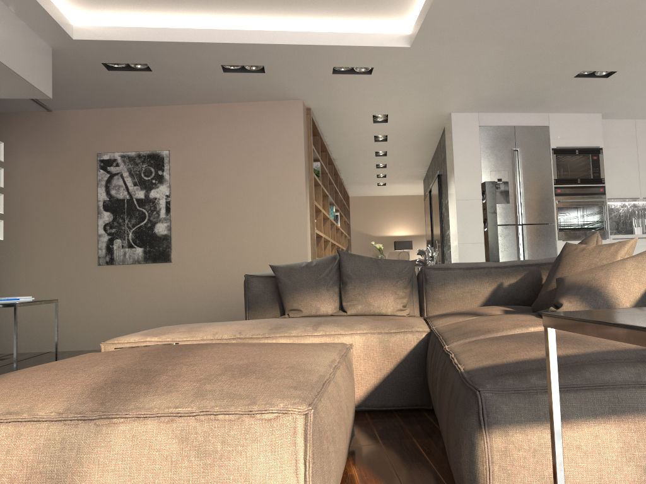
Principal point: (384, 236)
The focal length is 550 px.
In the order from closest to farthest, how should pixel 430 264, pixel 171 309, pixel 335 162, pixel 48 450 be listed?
pixel 48 450 → pixel 430 264 → pixel 171 309 → pixel 335 162

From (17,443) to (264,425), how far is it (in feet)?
1.65

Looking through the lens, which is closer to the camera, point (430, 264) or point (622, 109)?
point (430, 264)

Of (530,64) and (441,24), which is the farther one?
(530,64)

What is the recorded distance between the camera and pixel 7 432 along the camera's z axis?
1.14 meters

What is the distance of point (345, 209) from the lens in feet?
38.0

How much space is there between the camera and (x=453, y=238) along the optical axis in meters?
6.78

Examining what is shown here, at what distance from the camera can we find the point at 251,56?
4.62 metres

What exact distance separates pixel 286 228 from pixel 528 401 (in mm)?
4700

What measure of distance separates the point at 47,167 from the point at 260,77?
2563mm

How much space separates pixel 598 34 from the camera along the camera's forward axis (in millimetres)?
4467

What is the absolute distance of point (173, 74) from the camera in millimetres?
4938

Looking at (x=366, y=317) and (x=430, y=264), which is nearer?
(x=366, y=317)

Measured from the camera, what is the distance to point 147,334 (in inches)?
106

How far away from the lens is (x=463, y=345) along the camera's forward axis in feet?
6.05

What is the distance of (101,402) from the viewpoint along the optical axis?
47.1 inches

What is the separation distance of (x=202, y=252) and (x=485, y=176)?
3286 mm

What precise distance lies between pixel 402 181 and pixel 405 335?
347 inches

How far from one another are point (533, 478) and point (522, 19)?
3715 mm

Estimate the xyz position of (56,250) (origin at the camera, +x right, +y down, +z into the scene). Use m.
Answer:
(-3.38, 0.14, 5.72)

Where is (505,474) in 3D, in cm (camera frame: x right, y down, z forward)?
(26, 52, 120)

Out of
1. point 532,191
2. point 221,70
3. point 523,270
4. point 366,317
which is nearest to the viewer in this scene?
point 366,317

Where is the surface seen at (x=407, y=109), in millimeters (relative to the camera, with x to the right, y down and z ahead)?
(265, -1441, 6316)
